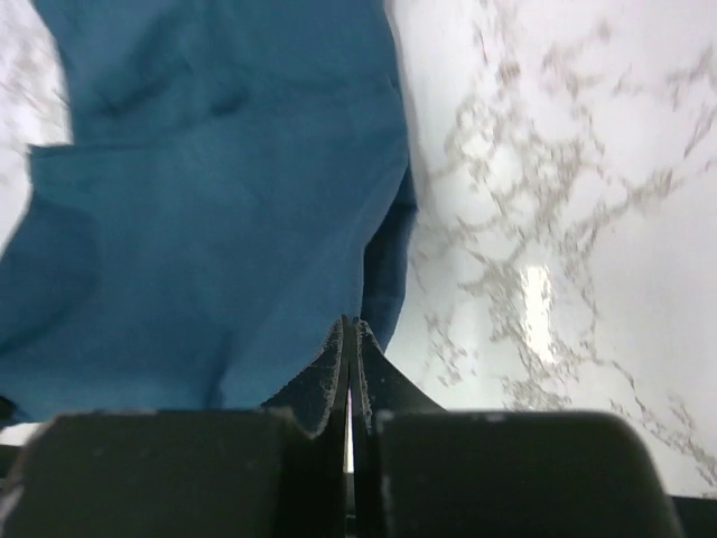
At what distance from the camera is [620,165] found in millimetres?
225

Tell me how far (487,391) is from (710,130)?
0.174 meters

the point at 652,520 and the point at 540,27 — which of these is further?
the point at 540,27

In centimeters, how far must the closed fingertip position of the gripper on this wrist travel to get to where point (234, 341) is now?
11.7

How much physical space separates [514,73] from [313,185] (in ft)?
0.418

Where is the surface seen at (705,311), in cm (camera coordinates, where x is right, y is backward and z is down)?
(17.5, -21.7, 2.1)

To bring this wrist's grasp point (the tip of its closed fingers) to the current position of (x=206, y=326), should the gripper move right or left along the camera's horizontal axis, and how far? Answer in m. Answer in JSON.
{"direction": "left", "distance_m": 0.084}

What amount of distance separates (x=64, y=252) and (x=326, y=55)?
0.204m

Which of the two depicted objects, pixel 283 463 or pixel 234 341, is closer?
pixel 283 463

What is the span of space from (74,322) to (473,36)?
0.277 metres

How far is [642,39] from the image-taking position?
0.220 meters

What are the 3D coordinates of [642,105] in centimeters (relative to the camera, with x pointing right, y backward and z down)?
(14.6, -22.1, -8.4)

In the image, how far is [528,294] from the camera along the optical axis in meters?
0.239

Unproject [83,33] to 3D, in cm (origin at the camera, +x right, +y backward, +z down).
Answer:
(-18.6, -29.5, -16.2)

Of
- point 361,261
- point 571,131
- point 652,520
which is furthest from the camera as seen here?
point 571,131

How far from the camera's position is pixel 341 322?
0.143 meters

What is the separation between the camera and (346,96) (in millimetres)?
256

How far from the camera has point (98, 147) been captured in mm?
298

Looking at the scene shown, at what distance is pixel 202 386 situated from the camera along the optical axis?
0.228 metres

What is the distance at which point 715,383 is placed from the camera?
21.7cm

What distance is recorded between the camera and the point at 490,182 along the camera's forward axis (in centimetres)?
24.2

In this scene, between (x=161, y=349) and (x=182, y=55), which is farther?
(x=182, y=55)

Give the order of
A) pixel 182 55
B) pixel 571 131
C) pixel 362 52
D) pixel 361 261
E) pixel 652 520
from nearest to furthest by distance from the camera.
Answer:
1. pixel 652 520
2. pixel 361 261
3. pixel 571 131
4. pixel 362 52
5. pixel 182 55

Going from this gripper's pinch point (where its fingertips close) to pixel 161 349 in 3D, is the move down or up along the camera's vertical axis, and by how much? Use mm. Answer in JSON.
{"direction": "down", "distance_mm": 23}

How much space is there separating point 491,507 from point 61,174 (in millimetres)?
355

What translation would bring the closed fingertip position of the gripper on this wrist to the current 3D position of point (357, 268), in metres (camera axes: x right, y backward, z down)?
(0.003, -0.059, -0.022)

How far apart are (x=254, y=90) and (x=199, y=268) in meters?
0.116
